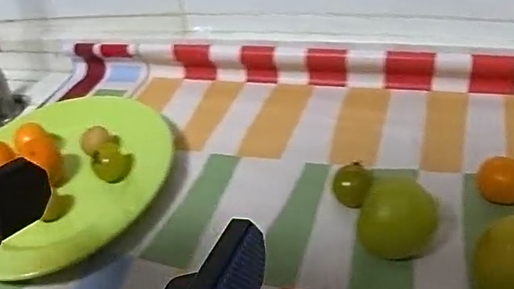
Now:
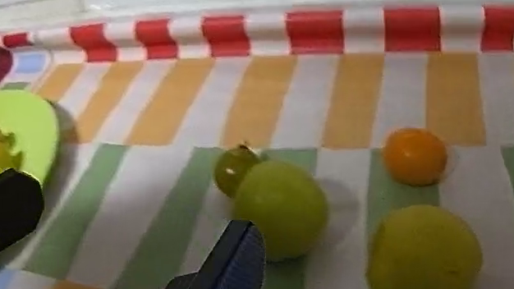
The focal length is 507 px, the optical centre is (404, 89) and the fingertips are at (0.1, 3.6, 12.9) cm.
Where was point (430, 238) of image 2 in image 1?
out of view
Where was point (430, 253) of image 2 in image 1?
out of view
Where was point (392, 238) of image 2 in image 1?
[494, 244]
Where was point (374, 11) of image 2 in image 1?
[463, 56]
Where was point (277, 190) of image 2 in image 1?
[401, 203]
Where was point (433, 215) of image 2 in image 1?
out of view
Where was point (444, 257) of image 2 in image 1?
out of view
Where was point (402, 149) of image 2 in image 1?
[494, 174]
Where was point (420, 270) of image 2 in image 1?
out of view
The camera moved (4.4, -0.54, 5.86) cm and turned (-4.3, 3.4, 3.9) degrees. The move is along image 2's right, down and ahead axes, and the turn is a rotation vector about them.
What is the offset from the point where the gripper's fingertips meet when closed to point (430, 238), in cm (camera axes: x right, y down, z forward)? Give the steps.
Match in image 1: out of view, so can't triangulate
Estimated depth ≈ 20.1 cm
Right of the camera ≈ 1.1 cm
Down from the camera ≈ 6.1 cm
From the fingertips = (right, down, depth) - fingertips = (1.1, 6.1, 20.1) - (0.1, 3.6, 12.9) = (1.0, 2.5, 7.2) cm
Between the fingers? no
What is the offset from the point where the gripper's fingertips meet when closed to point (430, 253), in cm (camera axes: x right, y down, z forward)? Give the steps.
Match in image 1: out of view, so can't triangulate
Estimated depth ≈ 19.8 cm
Right of the camera ≈ 1.0 cm
Down from the camera ≈ 6.7 cm
From the fingertips = (right, down, depth) - fingertips = (1.0, 6.7, 19.8) - (0.1, 3.6, 12.9) = (0.9, 3.1, 6.9) cm
Between the fingers? no
